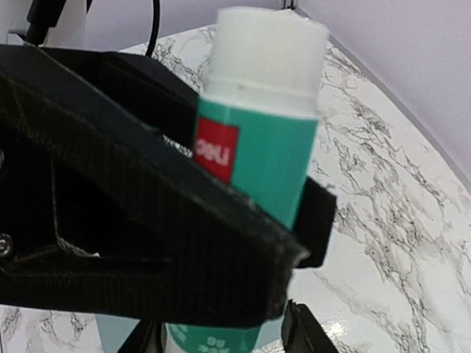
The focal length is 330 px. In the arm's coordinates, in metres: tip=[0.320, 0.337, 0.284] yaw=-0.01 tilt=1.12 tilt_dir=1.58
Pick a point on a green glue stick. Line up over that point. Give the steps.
Green glue stick: at (257, 112)
Where the gripper would land: (216, 327)
Offset right in the image: about 0.009 m
Offset up in the image: about 0.015 m
Image right, in the arm's axes = (cos(yaw), sin(yaw)) = (cos(-0.01), sin(-0.01)) = (1.000, -0.010)
Image up, in the arm's axes = (-sin(yaw), cos(yaw)) = (0.010, 1.000)
Move = offset right * image right + offset up * image up = 0.009 * (1.000, -0.010) + 0.015 * (0.010, 1.000) = (0.009, 0.015) m
New position = tip + move = (0.320, 0.337) + (0.009, 0.015) = (0.329, 0.352) m
Distance to move = sqrt(0.009^2 + 0.015^2) = 0.017 m
Lined up already (within 0.02 m)? 0.017 < 0.02, so yes
